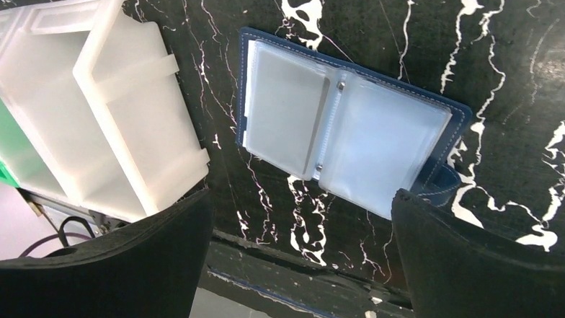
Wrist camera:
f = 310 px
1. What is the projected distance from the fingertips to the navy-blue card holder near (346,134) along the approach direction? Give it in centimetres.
6.8
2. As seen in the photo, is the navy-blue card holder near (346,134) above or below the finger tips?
above
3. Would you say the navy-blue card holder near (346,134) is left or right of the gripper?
right
